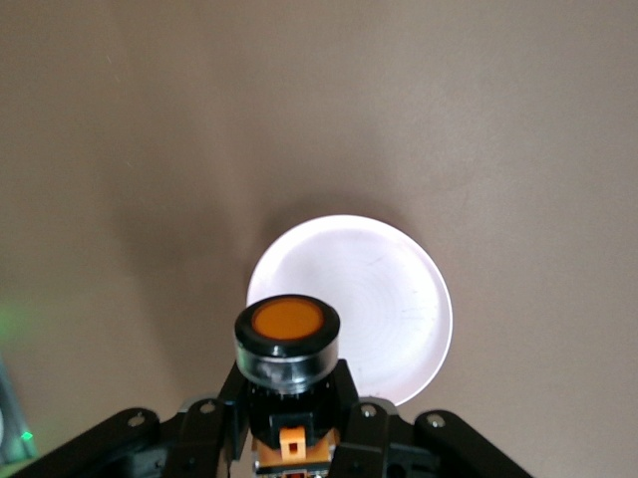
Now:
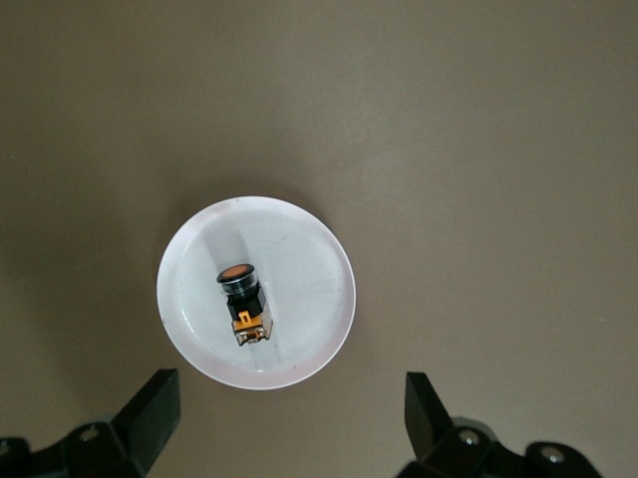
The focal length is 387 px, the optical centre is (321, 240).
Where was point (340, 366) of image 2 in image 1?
[426, 399]
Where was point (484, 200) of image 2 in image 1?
[614, 234]
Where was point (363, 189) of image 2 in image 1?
[468, 214]
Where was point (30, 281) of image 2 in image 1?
[134, 280]
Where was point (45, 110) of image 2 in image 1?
[158, 121]
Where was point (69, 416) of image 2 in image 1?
[159, 409]
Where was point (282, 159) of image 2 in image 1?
[382, 177]
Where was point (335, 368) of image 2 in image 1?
[421, 401]
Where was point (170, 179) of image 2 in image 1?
[267, 192]
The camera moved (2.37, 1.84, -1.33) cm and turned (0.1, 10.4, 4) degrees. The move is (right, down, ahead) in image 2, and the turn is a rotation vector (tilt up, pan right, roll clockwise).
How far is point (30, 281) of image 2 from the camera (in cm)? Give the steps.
Same point in image 1: (134, 280)
Lens distortion: small
Without the rotation = (134, 280) rotated by (-0.1, -10.4, -4) degrees = (42, 302)
Parallax in y = 302 - 281 = 21 px
Pixels from centre = 302 - 240 = 62 px
Depth = (focal length * move down - pixels from centre * move ahead) / parallax = (387 * 1.84 - 62 * (-1.33)) / 21 = (712.08 - (-82.46)) / 21 = 794.54 / 21 = 37.8 cm
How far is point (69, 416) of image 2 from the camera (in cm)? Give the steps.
Same point in image 1: (159, 409)
Lens distortion: small
Without the rotation = (159, 409) rotated by (-0.1, -10.4, -4) degrees = (83, 441)
Parallax in y = 441 - 416 = 25 px
Pixels from centre = 441 - 240 = 201 px
Depth = (focal length * move down - pixels from centre * move ahead) / parallax = (387 * 1.84 - 201 * (-1.33)) / 25 = (712.08 - (-267.33)) / 25 = 979.41 / 25 = 39.2 cm
